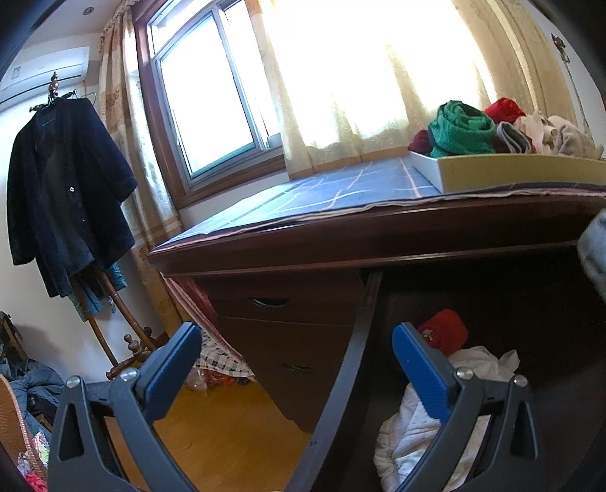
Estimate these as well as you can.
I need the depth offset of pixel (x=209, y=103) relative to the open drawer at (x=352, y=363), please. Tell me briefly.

77.3 centimeters, approximately.

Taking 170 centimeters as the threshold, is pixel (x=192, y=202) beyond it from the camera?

No

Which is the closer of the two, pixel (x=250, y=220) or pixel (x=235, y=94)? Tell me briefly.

Pixel (x=250, y=220), I think.

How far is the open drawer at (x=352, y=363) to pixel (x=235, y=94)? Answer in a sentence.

That's roughly 112.5 centimeters.

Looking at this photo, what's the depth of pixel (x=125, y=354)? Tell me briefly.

99.0 centimeters or so.

